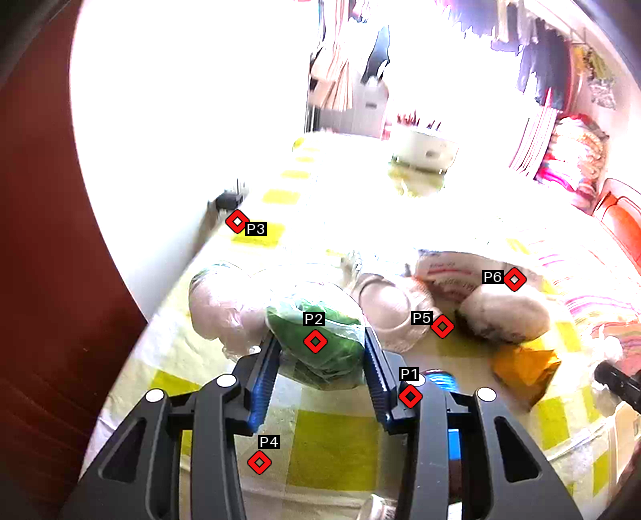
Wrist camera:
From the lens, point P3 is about 312 mm away.
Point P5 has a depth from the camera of 213 mm.
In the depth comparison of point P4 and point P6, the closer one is point P4.
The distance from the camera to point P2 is 99 mm.
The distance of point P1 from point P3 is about 301 mm.
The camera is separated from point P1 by 68 mm.
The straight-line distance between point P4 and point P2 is 98 mm.
